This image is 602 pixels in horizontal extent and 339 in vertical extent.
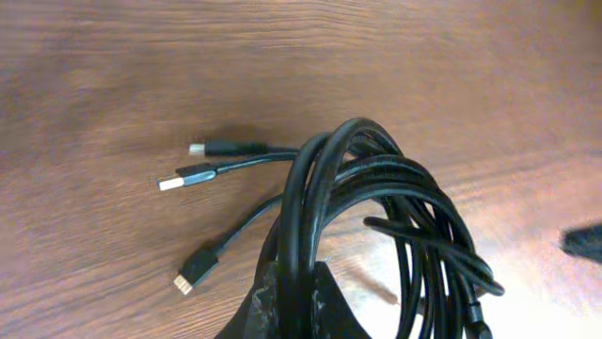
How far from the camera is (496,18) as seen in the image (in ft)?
1.229

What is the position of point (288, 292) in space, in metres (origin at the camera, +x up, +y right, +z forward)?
(-0.032, -0.004, 0.081)

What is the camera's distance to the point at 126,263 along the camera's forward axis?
0.185 meters

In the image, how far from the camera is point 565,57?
1.362ft

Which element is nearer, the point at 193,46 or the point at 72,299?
the point at 72,299

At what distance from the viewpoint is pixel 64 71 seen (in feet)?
0.632

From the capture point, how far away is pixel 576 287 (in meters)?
0.332

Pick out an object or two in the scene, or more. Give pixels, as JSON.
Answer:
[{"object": "thin black looped cables", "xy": [376, 189]}]

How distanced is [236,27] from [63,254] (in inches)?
7.71

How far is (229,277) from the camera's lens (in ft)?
0.673

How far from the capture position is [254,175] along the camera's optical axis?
22.5 cm

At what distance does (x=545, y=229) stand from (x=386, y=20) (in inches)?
11.17

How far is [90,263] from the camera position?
7.03 inches

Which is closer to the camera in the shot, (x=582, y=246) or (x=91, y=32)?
(x=582, y=246)

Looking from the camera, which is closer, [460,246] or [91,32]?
[460,246]

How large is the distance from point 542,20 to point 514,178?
24.9 centimetres

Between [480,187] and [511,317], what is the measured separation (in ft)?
0.416

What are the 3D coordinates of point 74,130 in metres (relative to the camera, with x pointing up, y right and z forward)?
(0.025, -0.142, 0.189)
